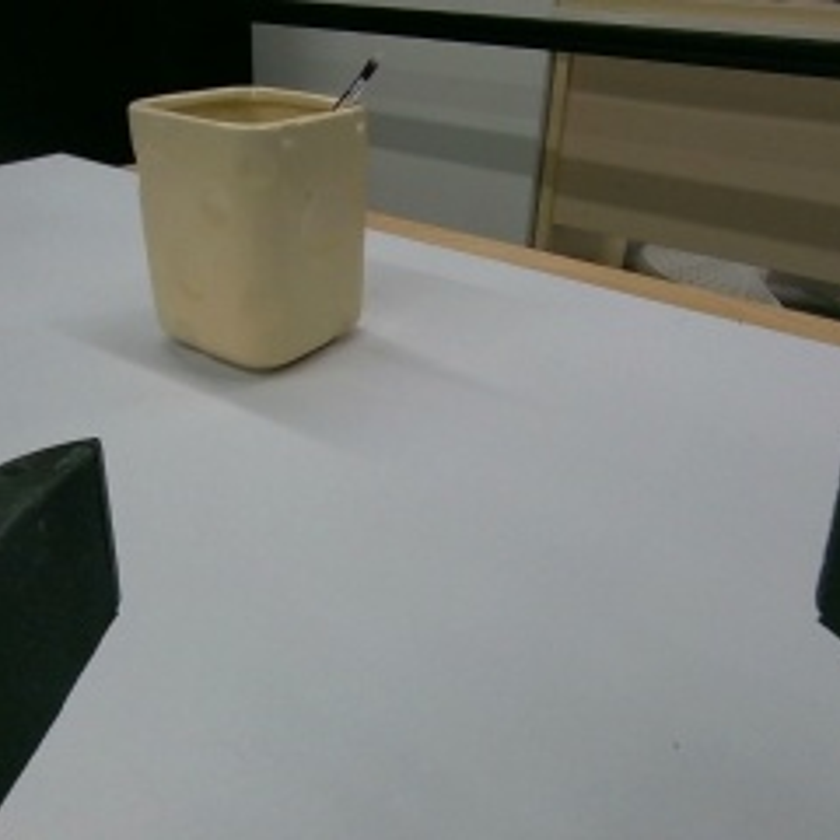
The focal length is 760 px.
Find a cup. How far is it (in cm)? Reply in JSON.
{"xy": [253, 159], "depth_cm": 29.1}
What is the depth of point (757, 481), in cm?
28.5
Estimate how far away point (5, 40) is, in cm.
120.1
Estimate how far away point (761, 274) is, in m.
1.897
